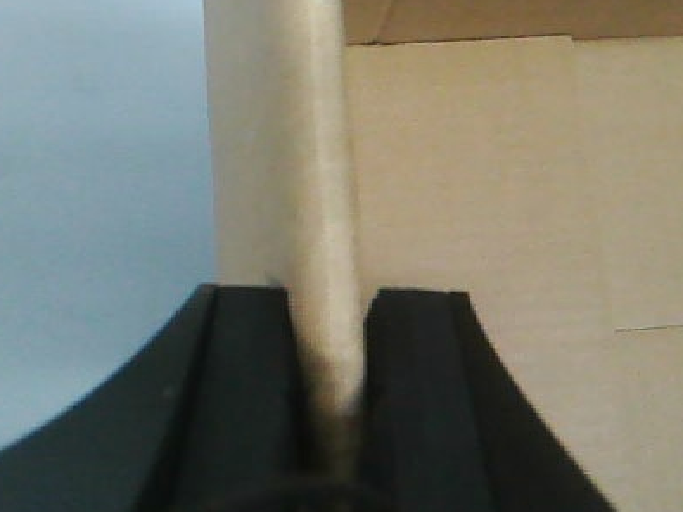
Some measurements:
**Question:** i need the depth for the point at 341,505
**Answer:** 8.4 centimeters

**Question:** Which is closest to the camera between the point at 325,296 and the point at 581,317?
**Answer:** The point at 325,296

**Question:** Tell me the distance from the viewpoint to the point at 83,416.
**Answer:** 8.5 centimeters

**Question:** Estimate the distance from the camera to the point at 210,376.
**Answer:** 9.4 centimeters

